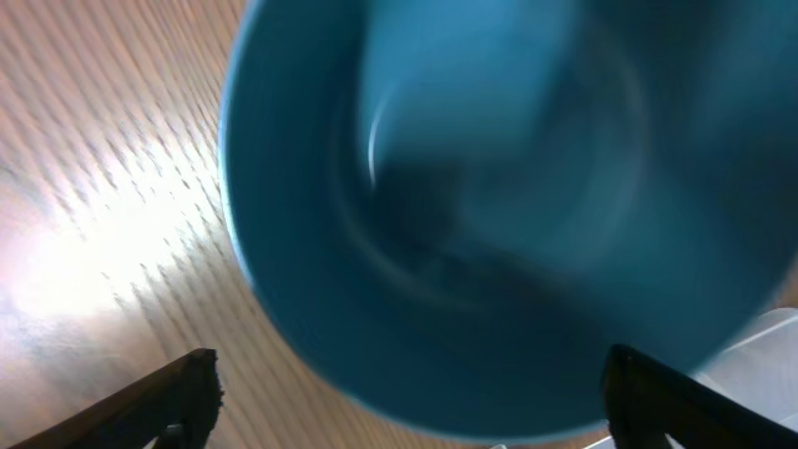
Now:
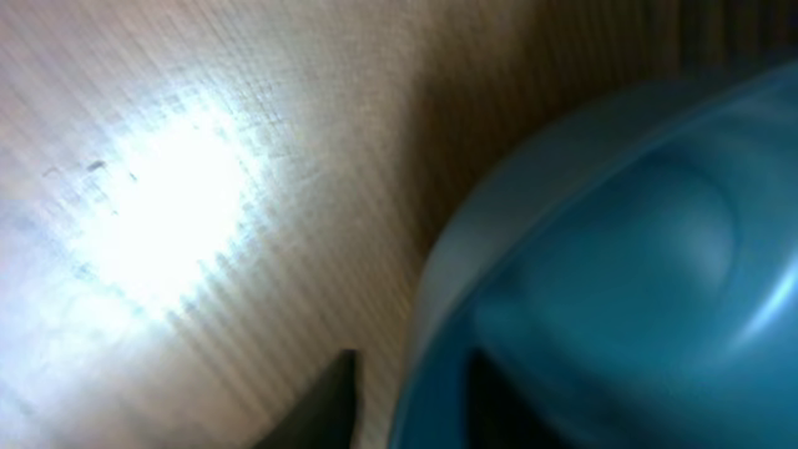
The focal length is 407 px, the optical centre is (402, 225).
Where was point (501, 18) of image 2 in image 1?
out of view
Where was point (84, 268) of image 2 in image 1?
out of view
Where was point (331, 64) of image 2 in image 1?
out of view
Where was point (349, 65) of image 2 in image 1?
out of view
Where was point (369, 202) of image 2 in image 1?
hidden
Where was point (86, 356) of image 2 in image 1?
out of view
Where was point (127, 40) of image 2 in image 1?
out of view
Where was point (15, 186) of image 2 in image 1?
out of view
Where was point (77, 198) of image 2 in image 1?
out of view
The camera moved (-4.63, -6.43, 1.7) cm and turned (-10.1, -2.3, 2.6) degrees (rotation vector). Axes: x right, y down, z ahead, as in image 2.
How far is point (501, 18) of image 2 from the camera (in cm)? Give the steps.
Match in image 1: out of view, so can't triangulate
Depth by eye ≈ 11.2 cm
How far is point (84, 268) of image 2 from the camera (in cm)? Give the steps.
Match in image 1: out of view, so can't triangulate
Depth by eye ≈ 13.4 cm
